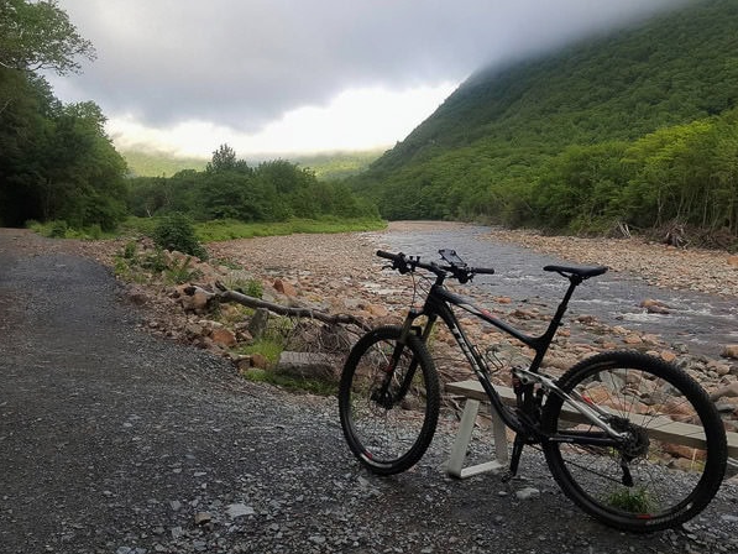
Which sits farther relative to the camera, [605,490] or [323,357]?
[323,357]

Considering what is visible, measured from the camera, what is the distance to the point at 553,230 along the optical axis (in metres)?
68.5

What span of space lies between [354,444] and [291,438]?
0.71 meters

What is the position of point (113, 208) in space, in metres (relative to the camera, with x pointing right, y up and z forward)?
(-18.26, 4.90, 41.49)

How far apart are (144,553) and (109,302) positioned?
9.01 metres

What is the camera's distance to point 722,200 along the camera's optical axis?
138 ft

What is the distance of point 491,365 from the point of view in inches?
152

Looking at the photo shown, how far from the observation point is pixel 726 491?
12.8 ft

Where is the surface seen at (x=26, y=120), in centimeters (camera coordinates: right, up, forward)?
(-2135, 976, 3646)

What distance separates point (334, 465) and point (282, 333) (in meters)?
4.35

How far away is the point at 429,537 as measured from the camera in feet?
10.6

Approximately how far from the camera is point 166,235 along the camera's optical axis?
2096 cm

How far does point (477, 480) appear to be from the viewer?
3924 mm

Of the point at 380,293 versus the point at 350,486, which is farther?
the point at 380,293

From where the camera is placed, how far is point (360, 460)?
417 cm

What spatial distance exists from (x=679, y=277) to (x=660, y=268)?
369cm

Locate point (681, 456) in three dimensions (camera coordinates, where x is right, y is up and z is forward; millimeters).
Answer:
(3070, -1766, 5470)

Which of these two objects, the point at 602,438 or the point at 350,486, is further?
the point at 350,486

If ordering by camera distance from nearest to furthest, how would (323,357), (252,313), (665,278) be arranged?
(323,357) → (252,313) → (665,278)

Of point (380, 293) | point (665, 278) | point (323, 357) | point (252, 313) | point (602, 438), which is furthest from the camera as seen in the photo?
point (665, 278)

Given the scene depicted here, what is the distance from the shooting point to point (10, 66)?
23062 millimetres

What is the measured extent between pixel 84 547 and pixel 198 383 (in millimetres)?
3412

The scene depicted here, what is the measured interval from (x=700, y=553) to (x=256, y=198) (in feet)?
213
